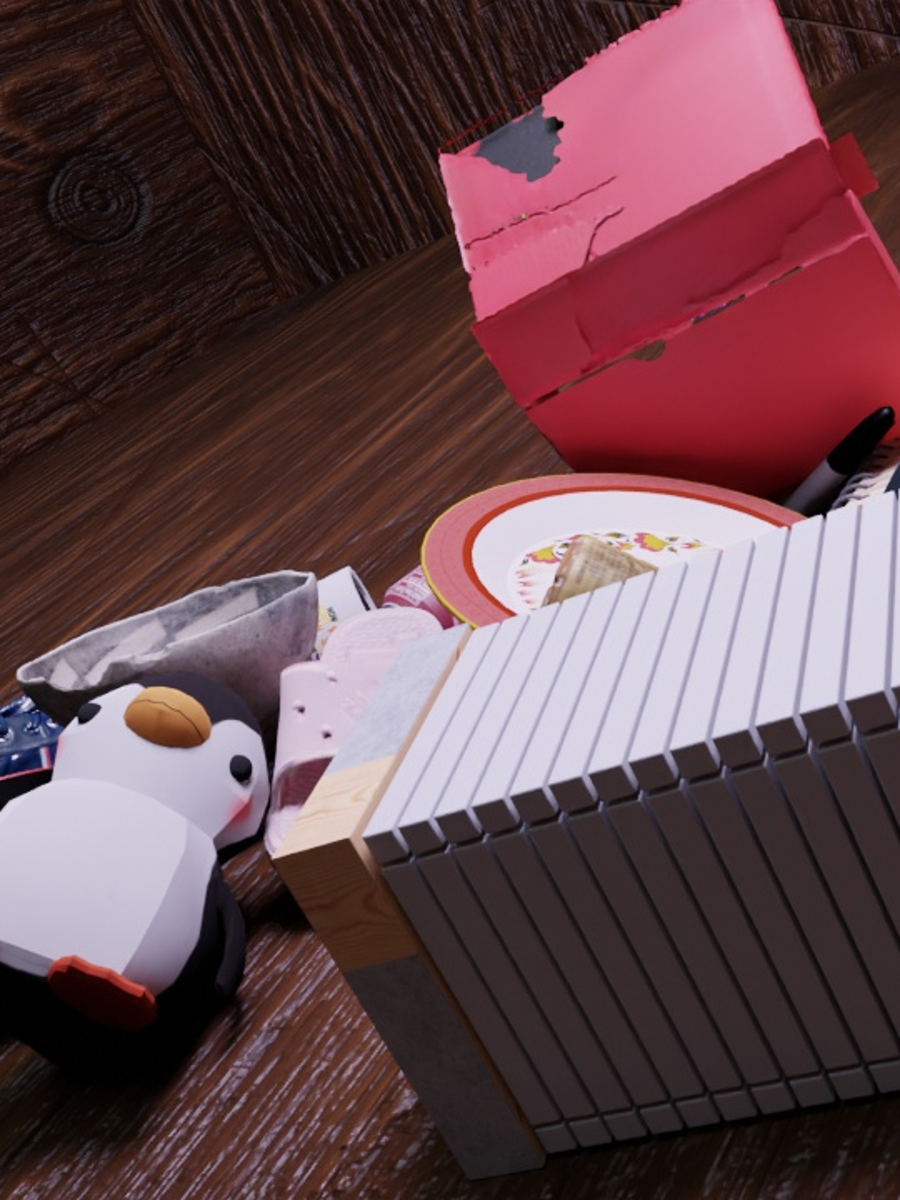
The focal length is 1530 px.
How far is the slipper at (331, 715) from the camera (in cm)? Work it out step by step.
Opposite edges: (435, 618), (264, 846)
Real size across the view ≈ 15.4 cm
Size in pixels = √((435 − 264)² + (846 − 618)²) = 285 px
Depth = focal length × real size ÷ size in pixels = 1530 × 15.4 ÷ 285 = 82.7 cm
